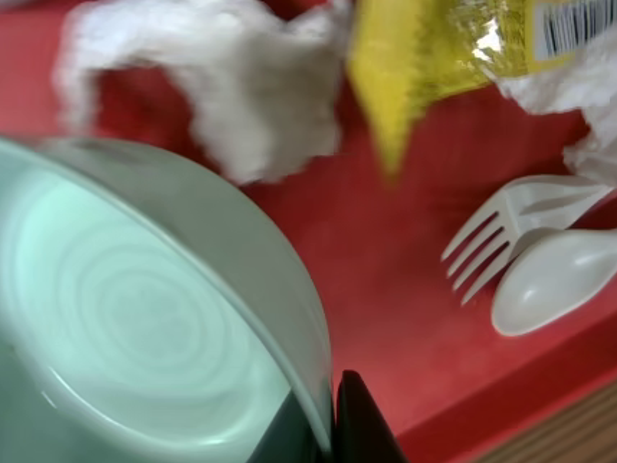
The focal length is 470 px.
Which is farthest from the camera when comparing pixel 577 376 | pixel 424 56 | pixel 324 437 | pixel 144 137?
pixel 577 376

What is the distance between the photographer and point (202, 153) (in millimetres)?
159

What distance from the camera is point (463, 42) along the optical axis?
12.0 centimetres

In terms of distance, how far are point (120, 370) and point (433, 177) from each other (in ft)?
0.385

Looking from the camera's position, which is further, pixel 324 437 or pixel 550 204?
pixel 550 204

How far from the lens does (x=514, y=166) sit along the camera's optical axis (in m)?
0.166

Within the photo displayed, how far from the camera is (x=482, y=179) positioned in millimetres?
167

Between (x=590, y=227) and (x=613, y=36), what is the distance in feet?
0.240

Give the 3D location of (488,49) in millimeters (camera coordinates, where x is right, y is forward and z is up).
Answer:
(48, 122, 49)

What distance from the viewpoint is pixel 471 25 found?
0.385ft

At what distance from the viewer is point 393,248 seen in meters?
0.173

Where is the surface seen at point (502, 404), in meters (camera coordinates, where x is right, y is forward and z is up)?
(0.079, 0.186, -0.071)

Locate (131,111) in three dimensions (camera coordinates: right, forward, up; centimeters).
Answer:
(-5.7, 15.5, 3.9)

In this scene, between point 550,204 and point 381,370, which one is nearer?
point 550,204

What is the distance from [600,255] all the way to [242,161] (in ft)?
0.439

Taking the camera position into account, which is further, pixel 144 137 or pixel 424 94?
pixel 144 137

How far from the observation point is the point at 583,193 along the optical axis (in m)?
0.161

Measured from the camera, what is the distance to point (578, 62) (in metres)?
0.130

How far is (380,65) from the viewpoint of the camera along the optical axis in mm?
107

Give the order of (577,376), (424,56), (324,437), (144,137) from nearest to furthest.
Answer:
(324,437)
(424,56)
(144,137)
(577,376)

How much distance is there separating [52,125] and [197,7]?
0.213 ft

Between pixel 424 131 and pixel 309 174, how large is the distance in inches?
1.69

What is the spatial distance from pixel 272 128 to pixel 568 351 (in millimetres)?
148
